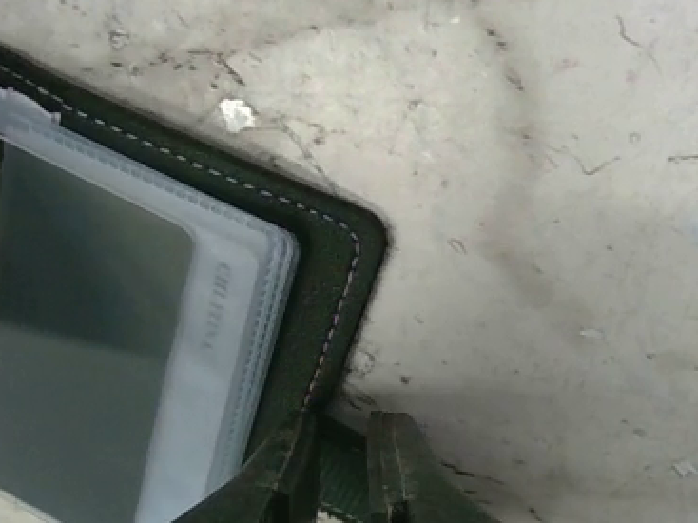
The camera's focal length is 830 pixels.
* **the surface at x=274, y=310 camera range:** 0.14 m.
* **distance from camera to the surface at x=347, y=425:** 0.15 m.
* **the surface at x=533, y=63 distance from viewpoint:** 0.12 m.
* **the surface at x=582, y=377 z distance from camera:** 0.13 m.
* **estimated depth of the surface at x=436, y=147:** 0.13 m.
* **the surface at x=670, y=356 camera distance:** 0.12 m.
